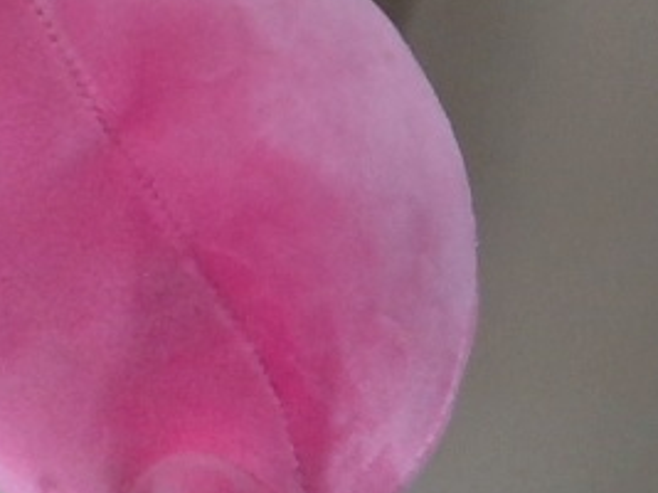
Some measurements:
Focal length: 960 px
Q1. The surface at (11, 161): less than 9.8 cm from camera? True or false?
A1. false

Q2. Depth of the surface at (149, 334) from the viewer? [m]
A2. 0.161 m from the camera.

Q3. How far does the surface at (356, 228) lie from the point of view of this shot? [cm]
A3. The camera is 17.5 cm from the surface at (356, 228).

